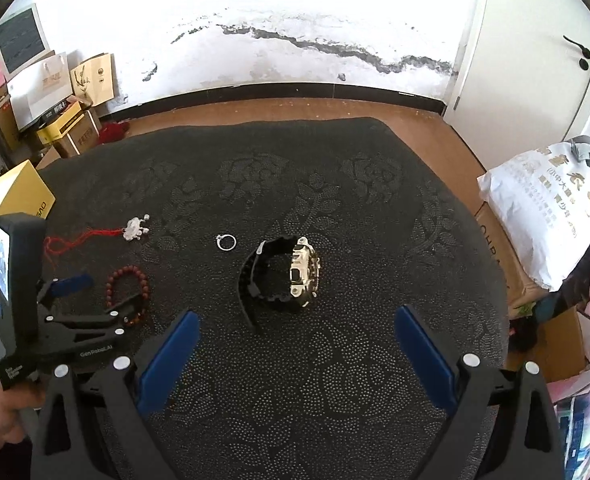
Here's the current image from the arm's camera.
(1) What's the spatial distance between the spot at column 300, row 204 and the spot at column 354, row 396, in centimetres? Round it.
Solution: 20 cm
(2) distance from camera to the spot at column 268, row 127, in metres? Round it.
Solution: 0.37 m
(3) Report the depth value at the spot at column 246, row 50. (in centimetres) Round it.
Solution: 109 cm
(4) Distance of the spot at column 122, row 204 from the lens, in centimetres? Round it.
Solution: 28 cm
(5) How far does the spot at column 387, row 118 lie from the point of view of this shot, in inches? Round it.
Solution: 50 in
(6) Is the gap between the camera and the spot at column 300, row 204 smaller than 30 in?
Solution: yes
